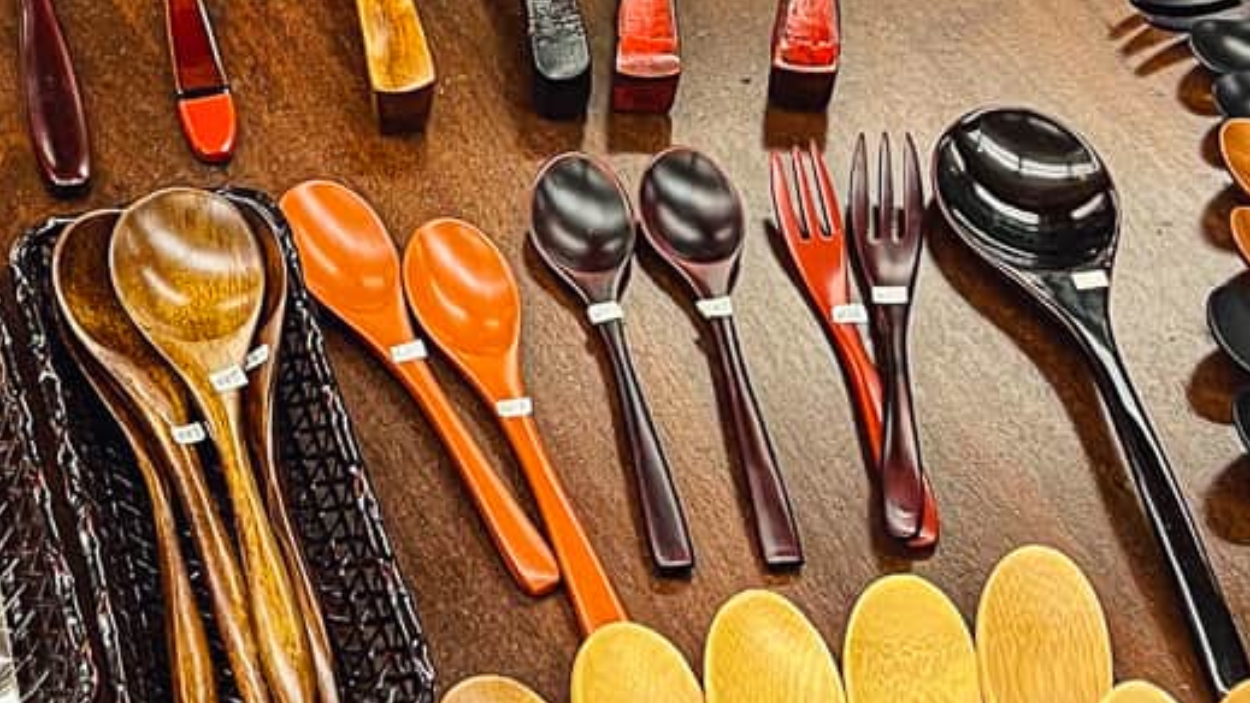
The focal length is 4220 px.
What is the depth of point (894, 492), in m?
1.041
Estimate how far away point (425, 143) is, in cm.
113.5
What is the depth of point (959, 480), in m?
1.052
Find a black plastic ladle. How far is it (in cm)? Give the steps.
Pixel: (1065, 285)
Edges: (988, 111), (1243, 684)
Apparent span = √((1243 - 988)² + (684 - 111)²) = 627 px
Real span ≈ 16.3 cm
Depth = focal length · real span / apparent span = 4220 · 16.3 / 627 = 109.7 cm
